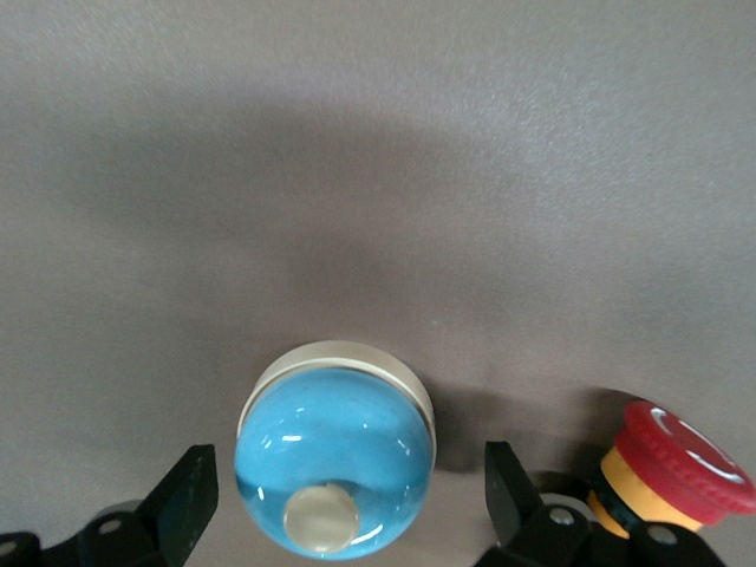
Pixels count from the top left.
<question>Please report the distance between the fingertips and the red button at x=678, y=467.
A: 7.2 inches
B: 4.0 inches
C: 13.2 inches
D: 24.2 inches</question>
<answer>B</answer>
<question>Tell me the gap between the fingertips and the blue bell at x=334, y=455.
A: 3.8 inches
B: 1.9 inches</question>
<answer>B</answer>
